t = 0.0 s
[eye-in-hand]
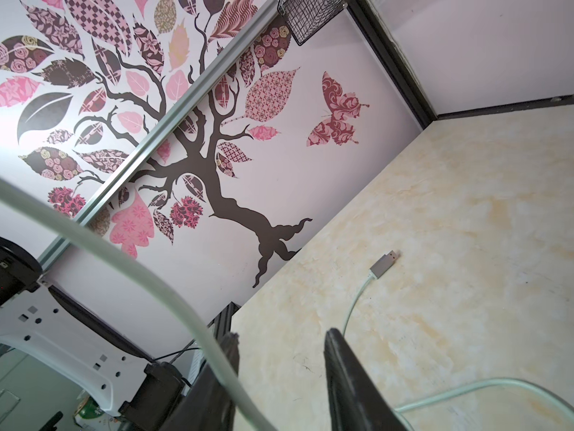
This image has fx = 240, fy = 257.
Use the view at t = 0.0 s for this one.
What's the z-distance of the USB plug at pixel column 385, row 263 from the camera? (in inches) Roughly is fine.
approximately 15 in

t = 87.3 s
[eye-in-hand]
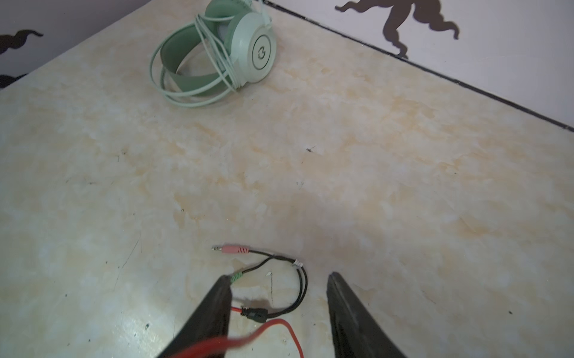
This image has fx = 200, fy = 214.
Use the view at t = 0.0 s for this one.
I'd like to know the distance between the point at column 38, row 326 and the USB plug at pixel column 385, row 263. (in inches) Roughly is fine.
approximately 19 in

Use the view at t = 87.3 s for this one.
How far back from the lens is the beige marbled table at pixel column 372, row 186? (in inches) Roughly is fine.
approximately 12 in

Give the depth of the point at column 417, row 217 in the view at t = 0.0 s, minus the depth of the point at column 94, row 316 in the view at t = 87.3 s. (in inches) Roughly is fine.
7 in

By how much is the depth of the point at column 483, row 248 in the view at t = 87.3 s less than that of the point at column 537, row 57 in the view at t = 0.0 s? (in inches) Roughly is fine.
5 in

